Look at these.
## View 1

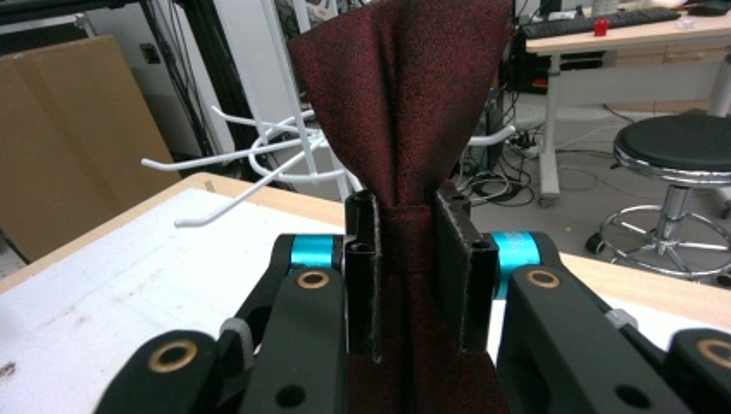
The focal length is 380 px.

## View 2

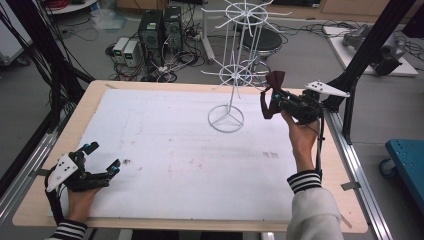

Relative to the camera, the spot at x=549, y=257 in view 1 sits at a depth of 8 centimeters.
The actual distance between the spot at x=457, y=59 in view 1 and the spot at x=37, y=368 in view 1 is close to 51 centimeters.
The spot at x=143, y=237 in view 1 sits 57 centimeters from the camera.
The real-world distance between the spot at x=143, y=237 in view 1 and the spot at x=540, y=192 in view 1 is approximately 143 centimeters.
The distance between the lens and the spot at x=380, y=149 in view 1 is 9 centimeters.
